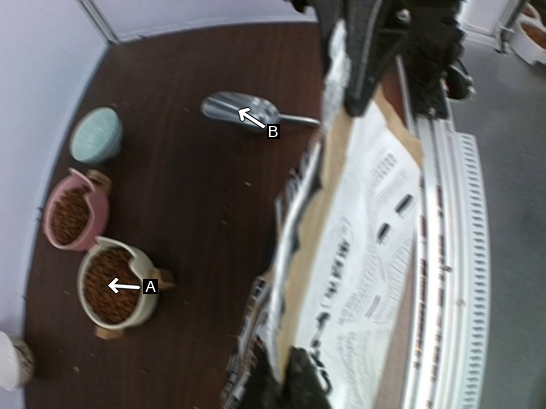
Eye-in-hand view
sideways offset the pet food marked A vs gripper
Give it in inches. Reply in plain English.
Just about 9.2 inches left.
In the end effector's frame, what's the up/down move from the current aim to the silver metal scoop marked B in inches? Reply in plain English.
Should be 2.3 inches up.
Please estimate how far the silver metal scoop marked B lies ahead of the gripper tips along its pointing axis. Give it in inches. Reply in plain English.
Estimated 14.4 inches.
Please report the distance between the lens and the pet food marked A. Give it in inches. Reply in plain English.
13.3 inches, roughly.
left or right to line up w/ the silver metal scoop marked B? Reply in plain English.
The silver metal scoop marked B? left.
